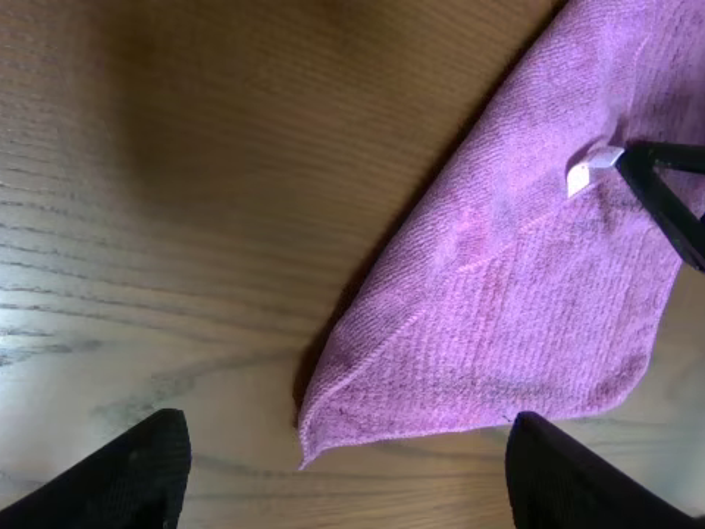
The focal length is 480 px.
What's the depth to the point at [304, 497]?
A: 10.1 in
B: 6.1 in
A
Which one is closer to the lens, the point at [469, 479] or the point at [602, 159], in this image?
A: the point at [602, 159]
B: the point at [469, 479]
A
The point at [304, 497] from the point at [602, 159], distance?
A: 17.0 in
B: 10.0 in
B
Would you say the point at [370, 351] sits under 20 in away from the camera?
A: Yes
B: No
A
